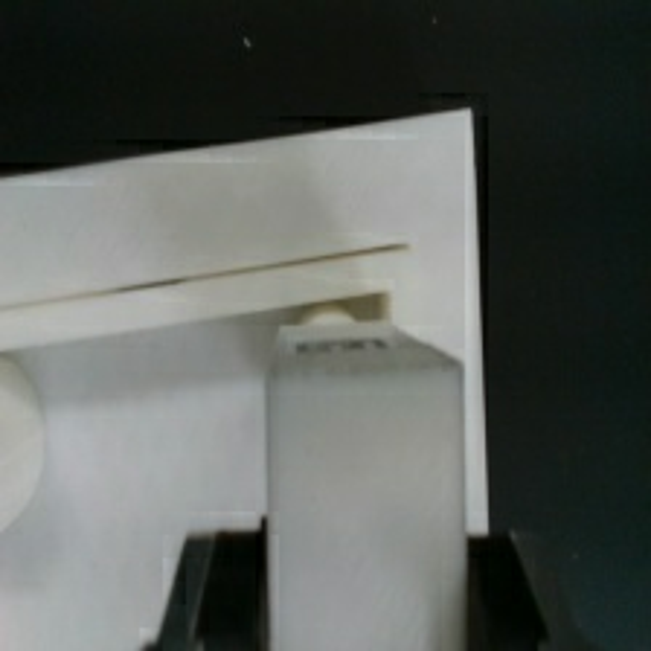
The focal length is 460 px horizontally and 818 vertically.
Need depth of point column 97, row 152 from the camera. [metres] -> 0.157 metres
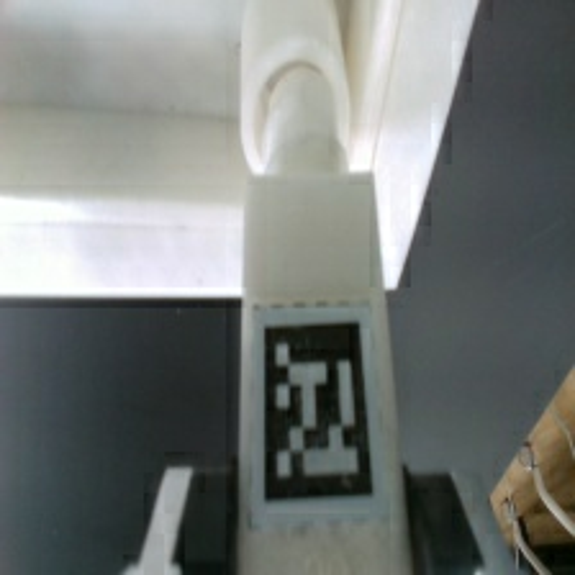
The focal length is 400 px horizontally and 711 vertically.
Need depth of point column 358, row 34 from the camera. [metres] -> 0.125 metres
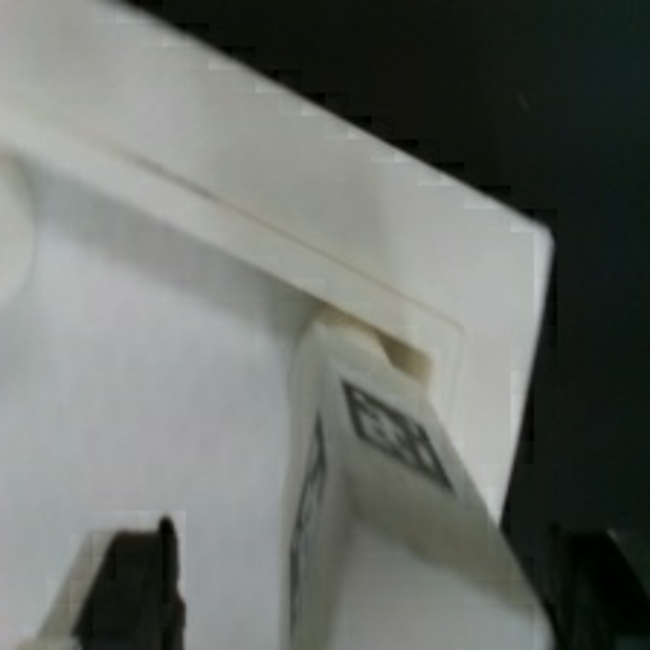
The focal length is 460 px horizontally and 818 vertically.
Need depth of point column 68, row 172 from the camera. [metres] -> 0.116 metres
